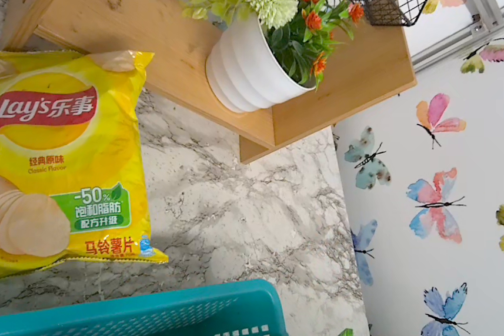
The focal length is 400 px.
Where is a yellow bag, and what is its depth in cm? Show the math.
Location: (59, 193)
Edges: (58, 51), (58, 262)
Apparent span = 262 - 51 = 211 px
Physical span ~ 18.5 cm
Distance = focal length * physical span / apparent span = 400 * 18.5 / 211 = 35.1 cm
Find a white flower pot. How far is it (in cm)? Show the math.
Location: (247, 77)
Edges: (220, 38), (274, 104)
Apparent span = sqrt((274 - 220)**2 + (104 - 38)**2) = 85 px
Physical span ~ 10.2 cm
Distance = focal length * physical span / apparent span = 400 * 10.2 / 85 = 48.0 cm
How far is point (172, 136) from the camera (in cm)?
55.5
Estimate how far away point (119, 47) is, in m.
0.432
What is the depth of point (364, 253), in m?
0.931
